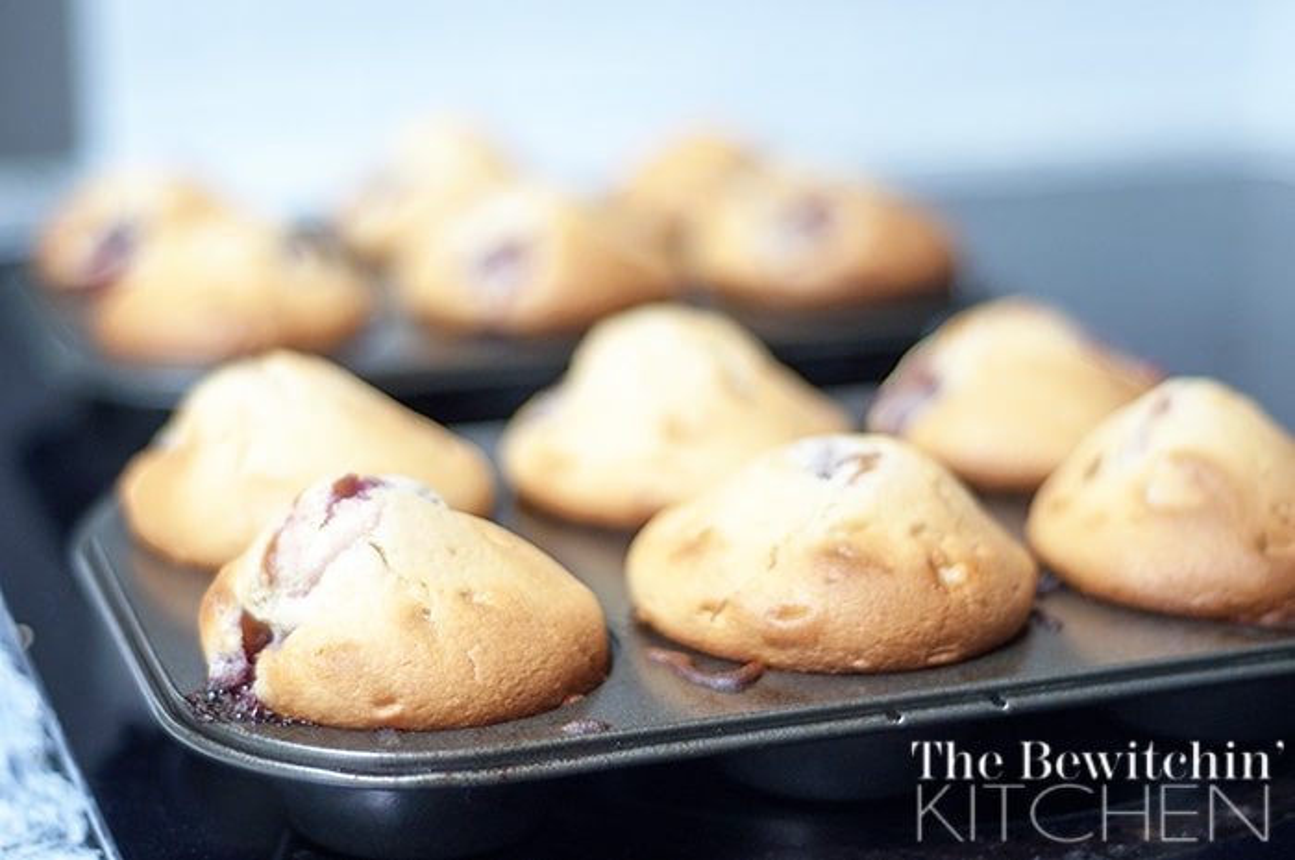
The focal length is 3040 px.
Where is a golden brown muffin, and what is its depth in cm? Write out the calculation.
Position in the image: (833, 565)
Opposite edges: (626, 561), (1033, 565)
Span in pixels = √((1033 − 626)² + (565 − 561)²) = 407 px
Real span ≈ 8.0 cm
Depth = focal length × real span ÷ span in pixels = 3040 × 8.0 ÷ 407 = 59.8 cm
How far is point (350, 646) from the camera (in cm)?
56.2
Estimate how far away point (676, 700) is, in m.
0.571
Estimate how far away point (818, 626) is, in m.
0.584
